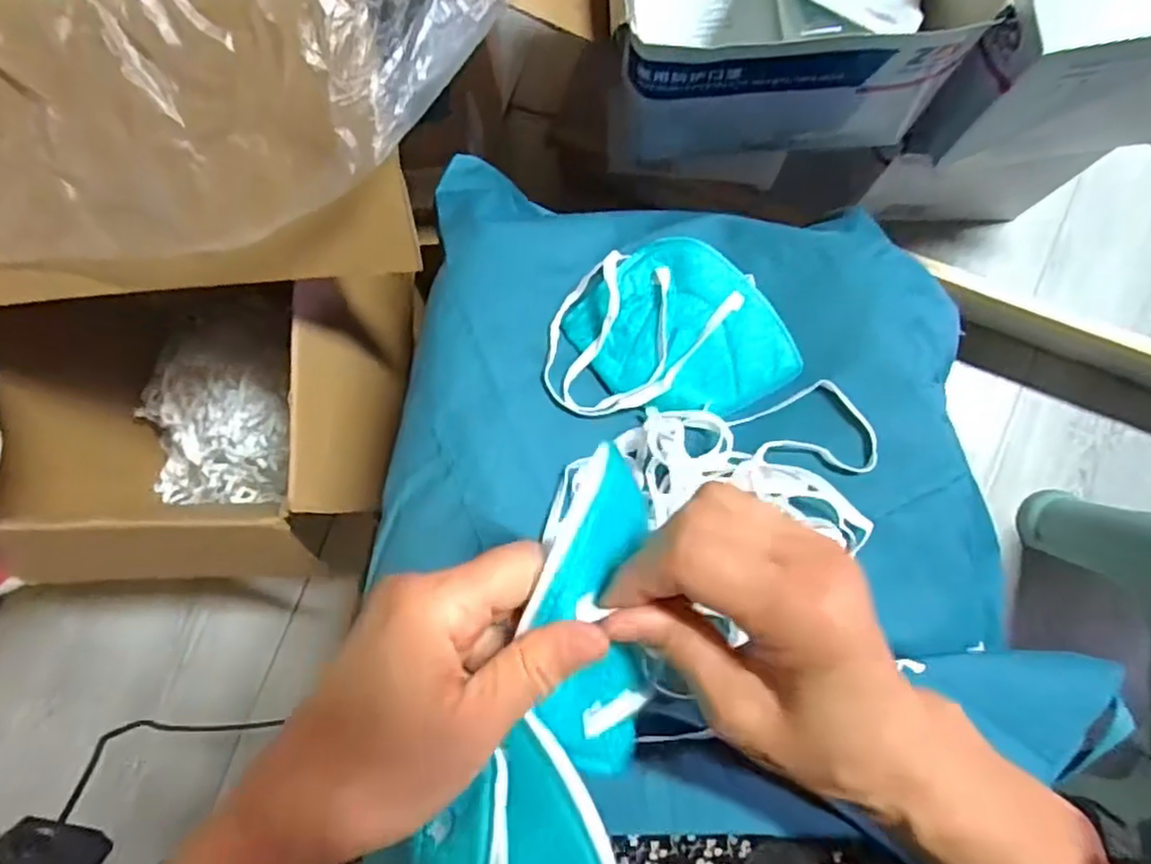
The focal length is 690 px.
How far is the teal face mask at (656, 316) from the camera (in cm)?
41.7
